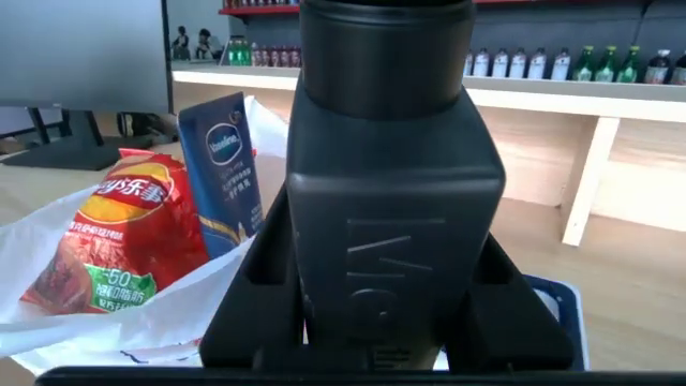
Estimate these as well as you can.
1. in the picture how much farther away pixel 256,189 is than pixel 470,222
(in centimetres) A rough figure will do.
around 24 cm
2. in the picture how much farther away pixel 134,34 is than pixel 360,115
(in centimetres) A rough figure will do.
around 58 cm
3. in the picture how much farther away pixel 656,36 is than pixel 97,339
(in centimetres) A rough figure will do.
around 125 cm
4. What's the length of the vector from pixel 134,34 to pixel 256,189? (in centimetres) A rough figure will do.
around 54 cm
